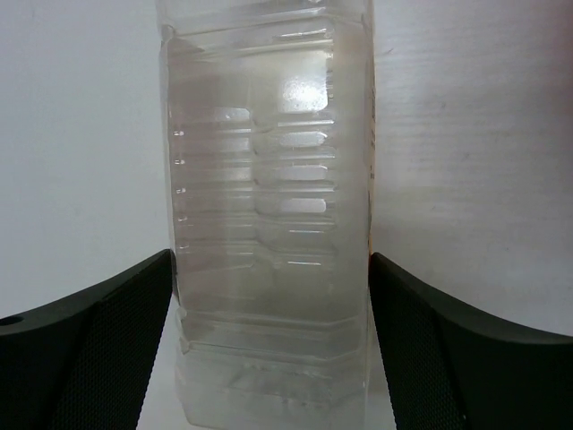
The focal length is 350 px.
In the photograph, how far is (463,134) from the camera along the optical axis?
173 mm

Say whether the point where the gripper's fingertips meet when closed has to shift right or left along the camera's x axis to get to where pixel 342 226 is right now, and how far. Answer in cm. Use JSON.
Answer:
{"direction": "right", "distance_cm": 3.3}

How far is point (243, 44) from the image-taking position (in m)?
0.17

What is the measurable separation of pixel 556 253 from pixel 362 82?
128 millimetres

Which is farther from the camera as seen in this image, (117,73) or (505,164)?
(117,73)

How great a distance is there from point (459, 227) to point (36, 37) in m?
0.28

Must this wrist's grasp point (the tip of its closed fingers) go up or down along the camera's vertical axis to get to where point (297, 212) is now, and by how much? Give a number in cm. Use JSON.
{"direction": "up", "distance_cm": 2.0}

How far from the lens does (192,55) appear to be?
176 millimetres

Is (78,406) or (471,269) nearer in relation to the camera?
(78,406)

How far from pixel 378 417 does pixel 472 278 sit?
0.10 metres

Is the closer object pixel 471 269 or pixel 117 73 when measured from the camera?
pixel 471 269

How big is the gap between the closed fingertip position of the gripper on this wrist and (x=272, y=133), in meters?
0.06

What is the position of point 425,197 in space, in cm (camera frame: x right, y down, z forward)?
(7.2, -1.2, 18.1)

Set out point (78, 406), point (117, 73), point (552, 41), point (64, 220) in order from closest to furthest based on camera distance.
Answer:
point (78, 406) < point (552, 41) < point (117, 73) < point (64, 220)

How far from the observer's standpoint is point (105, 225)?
225mm

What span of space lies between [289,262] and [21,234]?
199 mm

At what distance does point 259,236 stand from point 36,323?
10.4 cm

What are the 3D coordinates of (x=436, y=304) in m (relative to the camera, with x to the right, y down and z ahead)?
(0.038, 0.021, 0.089)

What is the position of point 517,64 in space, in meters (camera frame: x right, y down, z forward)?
(0.109, -0.074, 0.164)

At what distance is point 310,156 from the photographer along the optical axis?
0.558 feet

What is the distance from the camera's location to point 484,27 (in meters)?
0.17

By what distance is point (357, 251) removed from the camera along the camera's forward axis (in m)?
0.17

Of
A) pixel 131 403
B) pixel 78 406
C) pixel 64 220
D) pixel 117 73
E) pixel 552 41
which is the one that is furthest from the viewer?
pixel 64 220

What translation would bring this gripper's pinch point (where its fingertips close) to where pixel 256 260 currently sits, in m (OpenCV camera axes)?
(-0.008, 0.003, 0.021)

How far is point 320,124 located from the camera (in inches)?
6.71

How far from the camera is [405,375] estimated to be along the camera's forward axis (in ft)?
0.33

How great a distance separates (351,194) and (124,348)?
11.8 cm
